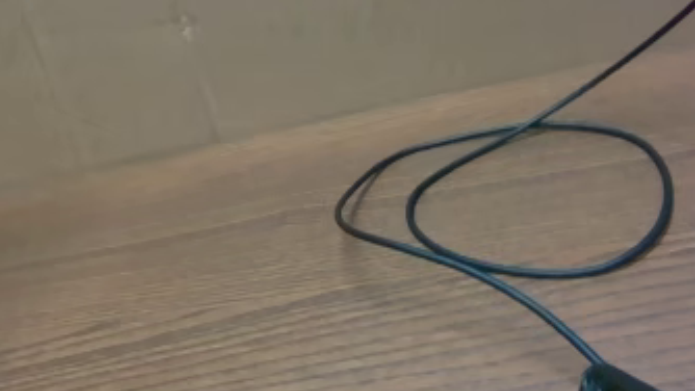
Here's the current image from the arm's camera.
For this image, determine the depth of the spot at (173, 369).

38 centimetres

quick check: the spot at (689, 333) or the spot at (683, 32) closer to cam?

the spot at (689, 333)

In terms of depth, which comes first from the camera: the spot at (90, 317) or the spot at (390, 389)?

the spot at (390, 389)

Tell me: the spot at (681, 236) or the spot at (361, 102), which is nearer the camera?

the spot at (681, 236)

Please estimate how far the spot at (361, 102) lies from the spot at (683, 32).

26 centimetres

